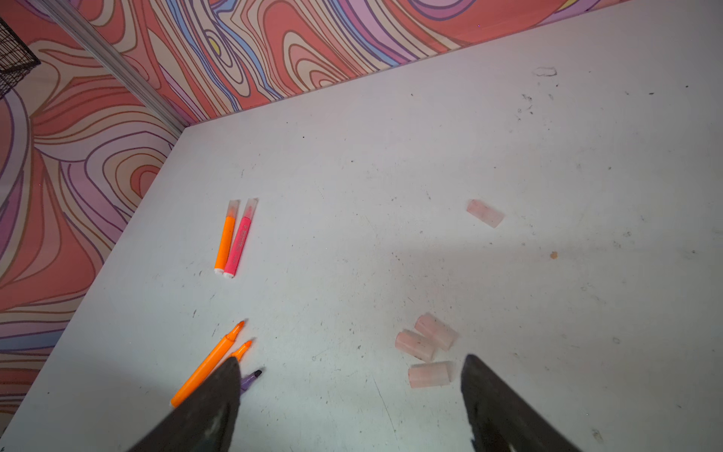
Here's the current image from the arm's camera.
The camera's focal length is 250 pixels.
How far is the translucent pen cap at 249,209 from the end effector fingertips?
Distance is 0.415 meters.
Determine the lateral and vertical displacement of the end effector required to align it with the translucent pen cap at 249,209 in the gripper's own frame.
It's 0.184 meters left and 0.093 meters down in the gripper's frame.
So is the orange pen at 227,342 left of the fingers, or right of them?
From what I can see, left.
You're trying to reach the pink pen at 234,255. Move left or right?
Left.
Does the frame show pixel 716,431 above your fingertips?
No.
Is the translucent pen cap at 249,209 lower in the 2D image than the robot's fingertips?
No.
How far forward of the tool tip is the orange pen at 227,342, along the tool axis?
Estimated 0.170 meters.
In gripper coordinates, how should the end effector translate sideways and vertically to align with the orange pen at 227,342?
Aligning the claw with the orange pen at 227,342 in the gripper's own frame takes 0.162 meters left and 0.189 meters down.
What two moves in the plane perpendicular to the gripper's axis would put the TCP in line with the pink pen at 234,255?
The alignment correction needed for the pink pen at 234,255 in the gripper's frame is 0.188 meters left and 0.135 meters down.
